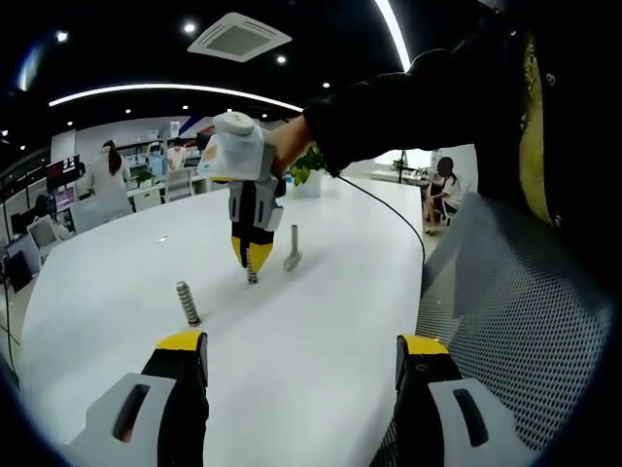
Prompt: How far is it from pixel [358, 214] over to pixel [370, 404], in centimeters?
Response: 60.4 centimeters or so.

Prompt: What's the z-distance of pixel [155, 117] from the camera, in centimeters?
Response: Its depth is about 360.0 centimeters.

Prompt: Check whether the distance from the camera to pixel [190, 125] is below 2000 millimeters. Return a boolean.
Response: False

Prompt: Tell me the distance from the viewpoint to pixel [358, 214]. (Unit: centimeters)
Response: Its depth is about 67.3 centimeters.

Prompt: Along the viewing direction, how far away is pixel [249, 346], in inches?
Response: Estimated at 7.5 inches.

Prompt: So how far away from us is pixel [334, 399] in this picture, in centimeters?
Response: 13.5 centimeters.

